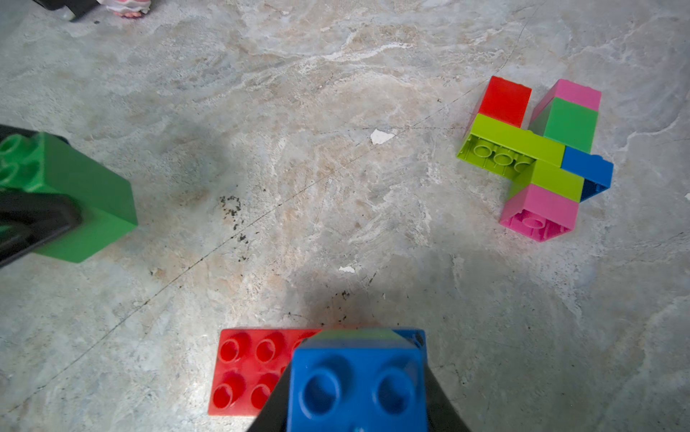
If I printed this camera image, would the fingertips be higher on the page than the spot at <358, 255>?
No.

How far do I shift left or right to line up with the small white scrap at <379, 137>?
24 millimetres to the right.

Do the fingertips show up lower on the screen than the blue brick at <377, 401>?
No.

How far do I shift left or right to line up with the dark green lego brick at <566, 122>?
166 millimetres to the right.

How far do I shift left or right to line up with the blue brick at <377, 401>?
6 millimetres to the right.

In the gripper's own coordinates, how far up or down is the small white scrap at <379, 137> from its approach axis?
47 millimetres up.

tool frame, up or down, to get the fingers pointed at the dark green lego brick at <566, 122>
Up.

